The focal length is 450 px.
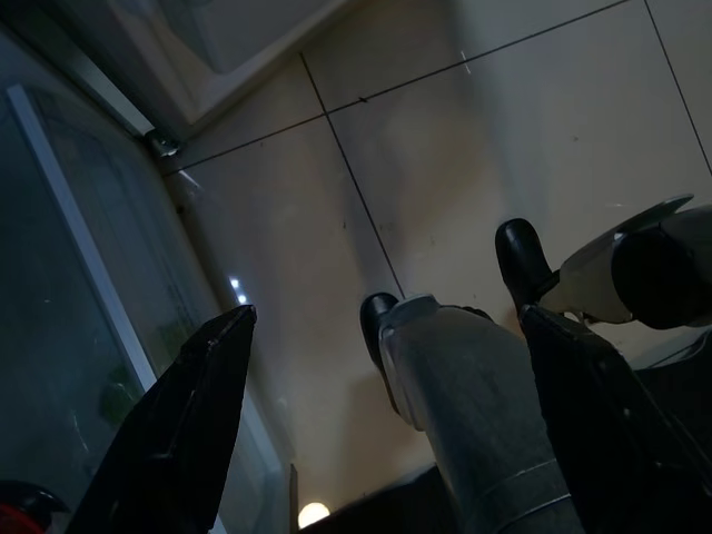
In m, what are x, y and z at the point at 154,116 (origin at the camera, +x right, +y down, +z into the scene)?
(-0.238, -0.180, 0.517)

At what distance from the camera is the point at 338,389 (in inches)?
26.18

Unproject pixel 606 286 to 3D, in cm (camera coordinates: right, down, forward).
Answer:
(23.6, 1.6, 41.7)

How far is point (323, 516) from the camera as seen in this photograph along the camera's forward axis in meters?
0.658

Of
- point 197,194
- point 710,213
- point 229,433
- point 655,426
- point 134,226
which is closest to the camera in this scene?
point 655,426

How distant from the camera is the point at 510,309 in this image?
69.5 centimetres

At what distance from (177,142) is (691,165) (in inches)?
32.19

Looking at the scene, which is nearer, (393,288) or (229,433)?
(229,433)

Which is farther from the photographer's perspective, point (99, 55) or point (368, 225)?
point (368, 225)

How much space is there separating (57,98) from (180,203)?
246mm

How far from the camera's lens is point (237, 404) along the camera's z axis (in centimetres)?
9.9

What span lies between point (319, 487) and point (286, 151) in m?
0.500

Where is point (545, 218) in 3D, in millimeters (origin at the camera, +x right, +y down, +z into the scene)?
(299, -81, 702)

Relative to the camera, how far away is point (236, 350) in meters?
0.099

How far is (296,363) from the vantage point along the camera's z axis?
2.153ft

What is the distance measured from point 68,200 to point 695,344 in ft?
2.965

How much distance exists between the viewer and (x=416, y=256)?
67.8 centimetres

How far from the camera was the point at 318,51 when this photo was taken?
65.7 centimetres

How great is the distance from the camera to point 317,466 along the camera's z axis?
0.659 m

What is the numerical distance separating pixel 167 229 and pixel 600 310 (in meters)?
0.498

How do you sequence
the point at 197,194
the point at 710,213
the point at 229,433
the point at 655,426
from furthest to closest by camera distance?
the point at 197,194, the point at 710,213, the point at 229,433, the point at 655,426

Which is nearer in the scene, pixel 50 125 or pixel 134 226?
pixel 50 125
